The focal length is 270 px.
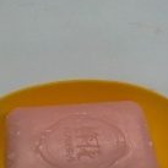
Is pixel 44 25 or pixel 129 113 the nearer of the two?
pixel 129 113

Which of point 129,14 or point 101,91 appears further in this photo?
point 129,14

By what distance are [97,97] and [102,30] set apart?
0.117 m

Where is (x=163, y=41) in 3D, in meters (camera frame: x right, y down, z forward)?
(0.074, -0.040, 0.258)

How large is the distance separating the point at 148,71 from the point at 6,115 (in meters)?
0.138

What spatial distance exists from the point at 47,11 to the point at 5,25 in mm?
44

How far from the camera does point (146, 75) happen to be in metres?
0.233

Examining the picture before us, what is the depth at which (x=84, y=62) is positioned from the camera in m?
0.234

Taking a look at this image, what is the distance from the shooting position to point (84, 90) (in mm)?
155

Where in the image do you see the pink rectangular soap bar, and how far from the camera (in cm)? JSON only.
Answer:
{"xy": [82, 150], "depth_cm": 13.0}

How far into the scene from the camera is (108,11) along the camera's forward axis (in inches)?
10.77

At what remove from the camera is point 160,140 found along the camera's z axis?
158mm

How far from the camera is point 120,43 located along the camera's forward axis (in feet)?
0.822

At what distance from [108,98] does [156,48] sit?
0.377ft

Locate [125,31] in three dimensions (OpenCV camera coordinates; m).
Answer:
(0.039, -0.050, 0.260)

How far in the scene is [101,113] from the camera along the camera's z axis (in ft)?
0.473

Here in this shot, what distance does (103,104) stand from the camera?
0.485 feet

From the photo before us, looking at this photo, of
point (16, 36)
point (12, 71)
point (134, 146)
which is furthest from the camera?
point (16, 36)
